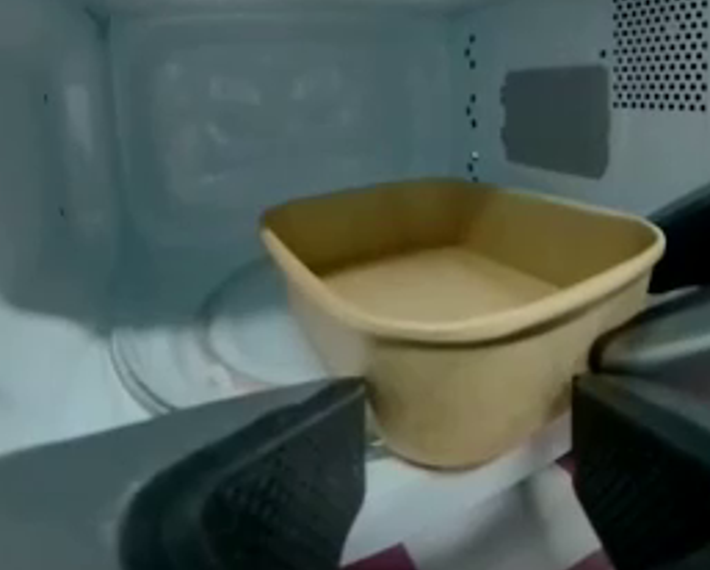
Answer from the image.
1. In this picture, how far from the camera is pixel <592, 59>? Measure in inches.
7.4 inches
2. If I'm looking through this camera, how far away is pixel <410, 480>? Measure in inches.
4.8 inches
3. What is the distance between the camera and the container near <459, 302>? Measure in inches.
5.9 inches
